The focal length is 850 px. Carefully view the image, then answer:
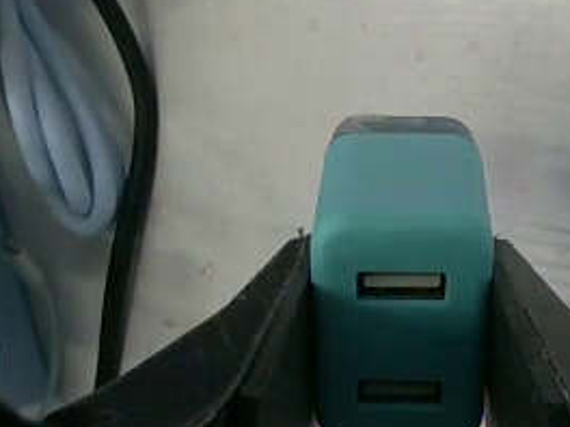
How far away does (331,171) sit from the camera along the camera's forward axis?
13.6 centimetres

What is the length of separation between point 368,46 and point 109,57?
10.9cm

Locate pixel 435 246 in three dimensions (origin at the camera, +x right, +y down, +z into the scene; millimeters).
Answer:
(22, 5, 124)

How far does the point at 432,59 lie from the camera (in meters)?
0.213

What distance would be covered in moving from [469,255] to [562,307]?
22mm

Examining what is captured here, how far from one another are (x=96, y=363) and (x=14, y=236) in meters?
0.064

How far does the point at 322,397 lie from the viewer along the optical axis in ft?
0.379

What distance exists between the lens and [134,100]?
0.923ft

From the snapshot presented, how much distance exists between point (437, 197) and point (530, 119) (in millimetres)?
80

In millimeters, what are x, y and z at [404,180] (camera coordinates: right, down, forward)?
(19, -5, 133)

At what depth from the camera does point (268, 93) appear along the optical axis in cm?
25.2

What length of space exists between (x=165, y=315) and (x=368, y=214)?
0.597ft

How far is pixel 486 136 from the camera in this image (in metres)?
0.205

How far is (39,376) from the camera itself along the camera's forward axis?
1.126 feet

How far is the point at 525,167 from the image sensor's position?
199 mm

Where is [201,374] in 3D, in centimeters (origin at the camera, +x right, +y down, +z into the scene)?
(-0.8, 1.6, 9.1)

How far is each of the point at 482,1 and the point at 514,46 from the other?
0.014 m

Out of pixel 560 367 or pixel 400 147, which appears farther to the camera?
pixel 400 147

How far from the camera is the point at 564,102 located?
0.190 m
